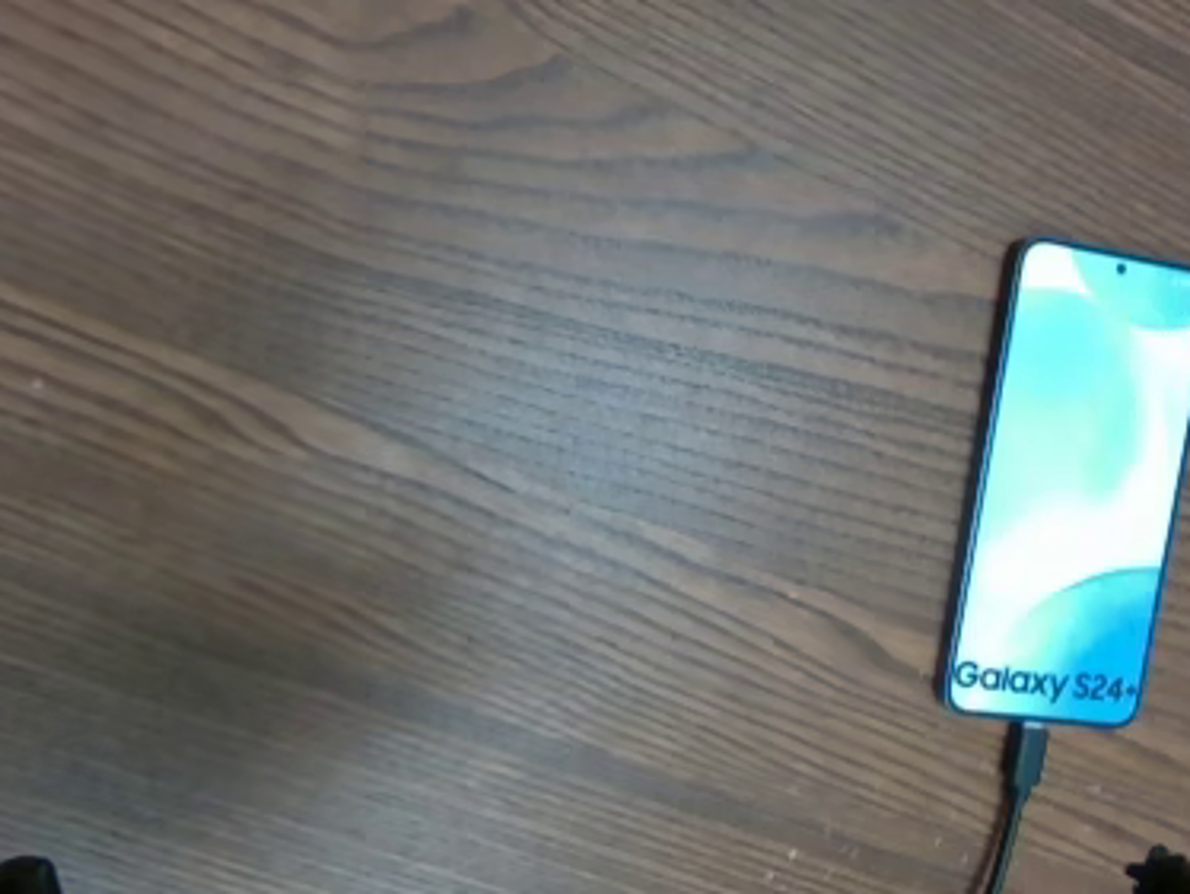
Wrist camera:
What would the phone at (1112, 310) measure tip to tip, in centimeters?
15.6 centimeters
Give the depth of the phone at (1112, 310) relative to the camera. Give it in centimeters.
33.7 centimeters
